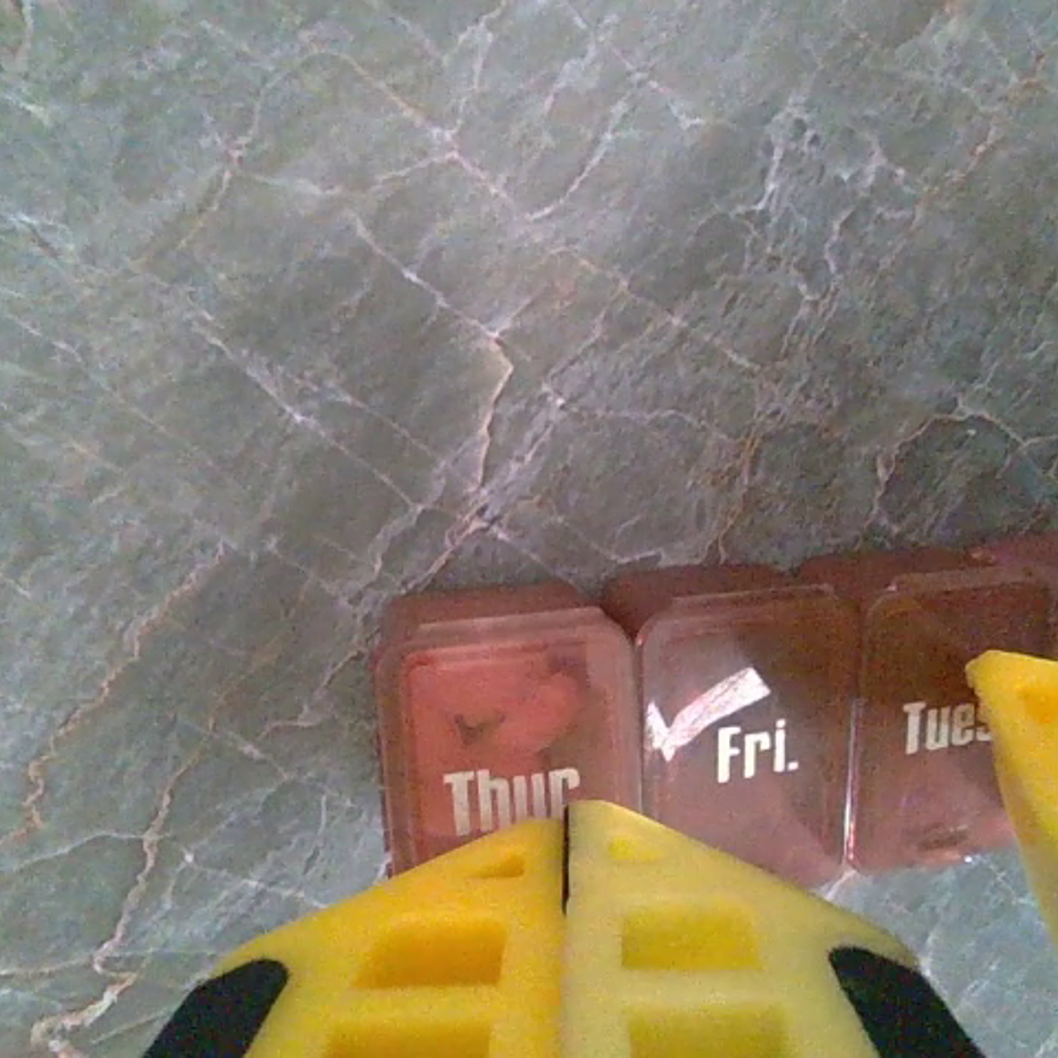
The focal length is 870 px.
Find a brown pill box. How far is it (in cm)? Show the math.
Pixel: (505, 684)
Edges: (381, 735), (638, 715)
Size in pixels = sqrt((638 - 381)**2 + (735 - 715)**2) = 258 px
Real size ~ 2.8 cm
Depth = focal length * real size / size in pixels = 870 * 2.8 / 258 = 9.4 cm
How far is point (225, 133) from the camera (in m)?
0.096
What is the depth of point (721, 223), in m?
0.113
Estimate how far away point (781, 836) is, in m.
0.106
